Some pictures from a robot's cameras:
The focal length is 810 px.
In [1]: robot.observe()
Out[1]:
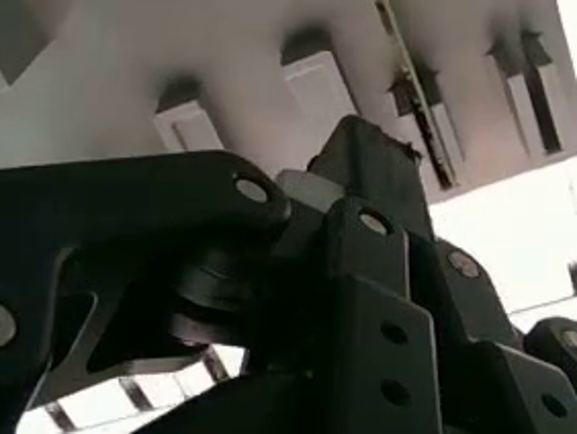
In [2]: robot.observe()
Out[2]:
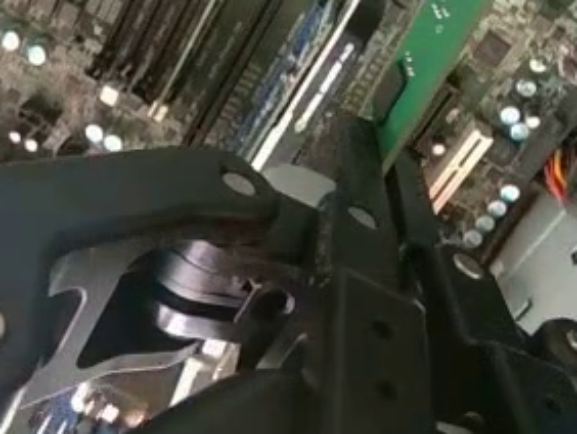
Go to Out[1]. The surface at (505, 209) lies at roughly 30.8 cm from the camera.
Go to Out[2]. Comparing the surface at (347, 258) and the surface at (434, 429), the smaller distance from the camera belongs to the surface at (434, 429).
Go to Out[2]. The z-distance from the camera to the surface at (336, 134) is 15.9 cm.
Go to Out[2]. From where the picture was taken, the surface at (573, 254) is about 30.4 cm away.
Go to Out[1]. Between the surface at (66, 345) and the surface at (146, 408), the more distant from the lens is the surface at (146, 408).
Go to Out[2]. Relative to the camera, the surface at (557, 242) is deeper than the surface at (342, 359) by 23.4 cm.
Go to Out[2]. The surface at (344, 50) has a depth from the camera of 26.4 cm.
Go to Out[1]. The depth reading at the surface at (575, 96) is 27.6 cm.
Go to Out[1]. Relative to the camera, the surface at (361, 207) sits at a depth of 13.2 cm.
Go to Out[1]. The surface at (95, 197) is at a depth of 10.0 cm.
